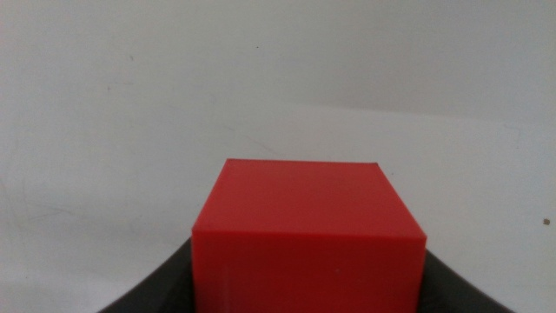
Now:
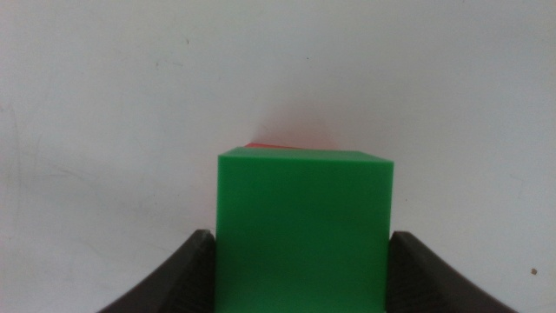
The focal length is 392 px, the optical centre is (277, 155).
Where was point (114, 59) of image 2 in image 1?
[67, 93]
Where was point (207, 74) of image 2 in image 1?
[159, 87]
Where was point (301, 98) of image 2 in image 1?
[259, 91]
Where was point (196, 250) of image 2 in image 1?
on the gripper
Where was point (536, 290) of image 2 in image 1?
[552, 240]
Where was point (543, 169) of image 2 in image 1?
[541, 112]
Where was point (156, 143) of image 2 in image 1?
[129, 166]
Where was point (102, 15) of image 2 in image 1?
[44, 51]
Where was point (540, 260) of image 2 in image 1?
[552, 209]
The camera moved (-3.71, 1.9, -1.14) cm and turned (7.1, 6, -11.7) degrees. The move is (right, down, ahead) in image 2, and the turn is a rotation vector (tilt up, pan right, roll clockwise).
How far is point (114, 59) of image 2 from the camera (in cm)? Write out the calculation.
In image 1: (67, 93)
Lens distortion: small
Corrected for the turn = (67, 93) rotated by (-7.1, -6, 11.7) degrees = (29, 92)
Disparity in x = 29 − 114 = -85 px
Pixels from centre = 29 − 277 = -248 px
Depth = (focal length × move right − pixels from centre × move ahead) / disparity = (392 × (-3.71) − (-248) × (-1.14)) / (-85) = (-1454.32 − 282.72) / (-85) = -1737.04 / (-85) = 20.4 cm
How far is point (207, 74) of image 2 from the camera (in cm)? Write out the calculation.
In image 1: (159, 87)
Lens distortion: small
Corrected for the turn = (159, 87) rotated by (-7.1, -6, 11.7) degrees = (127, 107)
Disparity in x = 127 − 207 = -80 px
Pixels from centre = 127 − 277 = -150 px
Depth = (focal length × move right − pixels from centre × move ahead) / disparity = (392 × (-3.71) − (-150) × (-1.14)) / (-80) = (-1454.32 − 171) / (-80) = -1625.32 / (-80) = 20.3 cm
